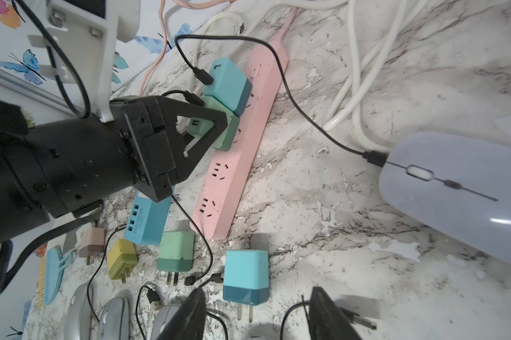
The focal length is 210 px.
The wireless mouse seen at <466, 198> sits 14.3 centimetres from the gripper's fingertips.
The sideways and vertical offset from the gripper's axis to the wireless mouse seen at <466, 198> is 13.2 centimetres to the right and 2.3 centimetres up.
